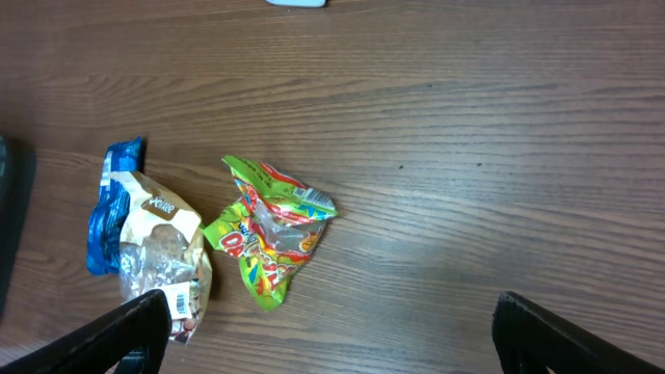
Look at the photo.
Query: Along the viewing direction, how far away is the surface at (493, 64)? [cm]
Result: 34.4
Query: The surface at (216, 245) further away than the surface at (27, 250)?
Result: No.
Query: Guess how far the surface at (188, 287) is from the lens. [cm]
Result: 36.9
Query: Give me the depth of the surface at (175, 309). [cm]
Result: 37.0
Query: Report the point-to-point distance between the surface at (418, 54) and the surface at (169, 205). [cm]
Result: 32.8
Query: distance camera the surface at (418, 54)
[cm]
Result: 36.9
Query: Need depth of the surface at (169, 205) from the camera. [cm]
Result: 38.7
